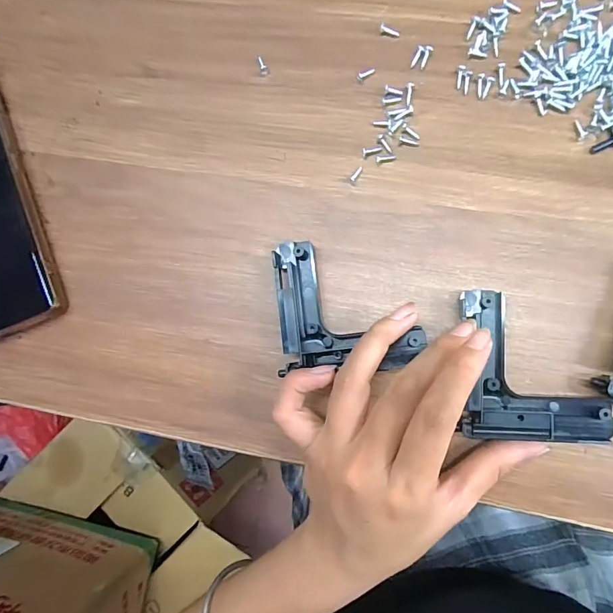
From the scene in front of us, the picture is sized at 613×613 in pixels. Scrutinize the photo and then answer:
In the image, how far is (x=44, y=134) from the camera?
0.869 ft

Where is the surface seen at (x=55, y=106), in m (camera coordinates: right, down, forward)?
(-0.149, -0.119, 0.262)

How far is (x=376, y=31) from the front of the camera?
233 mm

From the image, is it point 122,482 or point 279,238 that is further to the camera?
point 122,482

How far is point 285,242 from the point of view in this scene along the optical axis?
0.757 ft

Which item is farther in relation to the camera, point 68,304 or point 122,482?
point 122,482

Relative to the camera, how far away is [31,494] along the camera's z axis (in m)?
0.682

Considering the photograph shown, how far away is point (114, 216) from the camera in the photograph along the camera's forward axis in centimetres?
25.5

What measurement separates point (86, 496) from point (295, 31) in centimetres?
74.0

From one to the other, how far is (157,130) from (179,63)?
1.60 inches

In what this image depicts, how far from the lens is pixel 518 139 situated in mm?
214

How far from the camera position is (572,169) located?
20.7cm

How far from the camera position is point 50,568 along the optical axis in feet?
1.721

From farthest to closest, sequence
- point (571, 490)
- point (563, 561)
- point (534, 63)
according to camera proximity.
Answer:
point (563, 561) > point (534, 63) > point (571, 490)

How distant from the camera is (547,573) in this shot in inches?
11.25

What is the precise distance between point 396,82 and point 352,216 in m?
0.079

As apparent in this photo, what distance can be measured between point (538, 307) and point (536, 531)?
9.11 inches

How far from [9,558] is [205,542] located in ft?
0.813

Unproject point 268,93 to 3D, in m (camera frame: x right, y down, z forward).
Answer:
(-0.021, -0.122, 0.243)

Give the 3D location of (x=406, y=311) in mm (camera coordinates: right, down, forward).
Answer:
(48, 3, 189)

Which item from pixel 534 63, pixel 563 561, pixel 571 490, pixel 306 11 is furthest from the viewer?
pixel 563 561

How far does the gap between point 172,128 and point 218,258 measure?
8.3cm

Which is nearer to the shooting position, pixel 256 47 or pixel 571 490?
pixel 571 490
